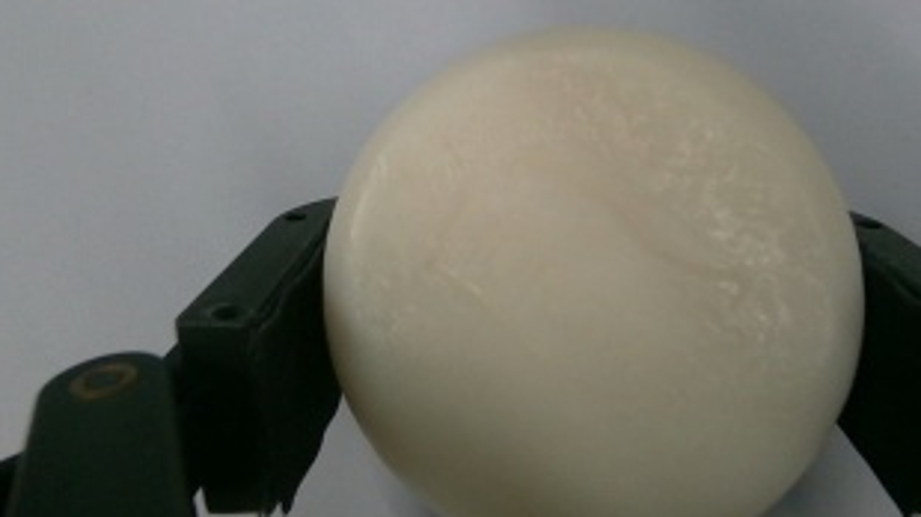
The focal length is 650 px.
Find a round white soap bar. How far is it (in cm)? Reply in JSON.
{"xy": [592, 280], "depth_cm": 7.2}
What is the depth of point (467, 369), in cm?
7.3
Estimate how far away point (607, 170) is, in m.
0.07
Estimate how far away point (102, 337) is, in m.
0.12
